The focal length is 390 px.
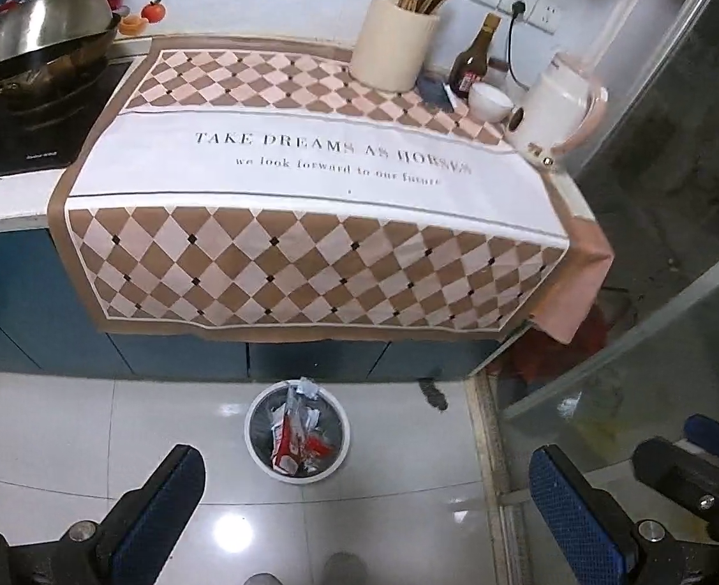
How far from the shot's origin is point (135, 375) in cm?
101.2

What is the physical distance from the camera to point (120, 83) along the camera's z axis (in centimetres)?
60.6

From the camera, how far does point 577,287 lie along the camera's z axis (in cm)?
71.4

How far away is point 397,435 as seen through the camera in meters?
1.154

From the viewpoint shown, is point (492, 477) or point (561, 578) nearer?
point (561, 578)

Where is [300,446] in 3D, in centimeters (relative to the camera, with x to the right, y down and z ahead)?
(-14.0, 36.0, 86.6)

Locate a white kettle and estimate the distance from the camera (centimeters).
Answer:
(554,106), 64.2 centimeters

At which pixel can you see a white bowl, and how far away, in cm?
(490,101), 76.7 cm

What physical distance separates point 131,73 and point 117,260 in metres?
0.457

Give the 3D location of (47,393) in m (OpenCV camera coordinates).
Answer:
(-0.986, 0.283, 0.913)

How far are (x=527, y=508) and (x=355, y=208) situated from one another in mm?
1068

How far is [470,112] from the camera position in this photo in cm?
81.4

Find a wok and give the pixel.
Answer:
(50, 36)

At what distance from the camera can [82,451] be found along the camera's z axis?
2.842 feet

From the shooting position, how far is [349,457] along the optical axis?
3.546 feet

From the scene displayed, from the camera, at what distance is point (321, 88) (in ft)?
2.363

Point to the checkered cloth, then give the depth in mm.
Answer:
(299, 186), 534 mm

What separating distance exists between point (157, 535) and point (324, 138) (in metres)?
0.626

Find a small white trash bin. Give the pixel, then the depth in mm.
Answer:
(261, 461), 780 mm

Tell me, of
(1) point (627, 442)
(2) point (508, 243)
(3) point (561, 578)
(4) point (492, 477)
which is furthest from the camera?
(4) point (492, 477)

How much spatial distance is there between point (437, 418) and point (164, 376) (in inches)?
33.97

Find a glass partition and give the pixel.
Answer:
(714, 250)
